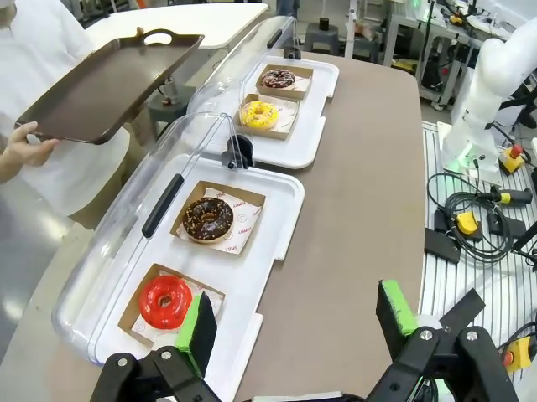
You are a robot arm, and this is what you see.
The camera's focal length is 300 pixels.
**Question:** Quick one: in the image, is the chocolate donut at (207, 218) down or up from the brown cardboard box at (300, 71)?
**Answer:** Down

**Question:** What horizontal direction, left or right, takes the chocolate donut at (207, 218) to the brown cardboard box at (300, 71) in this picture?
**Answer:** Right

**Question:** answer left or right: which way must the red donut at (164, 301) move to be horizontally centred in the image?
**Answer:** Right

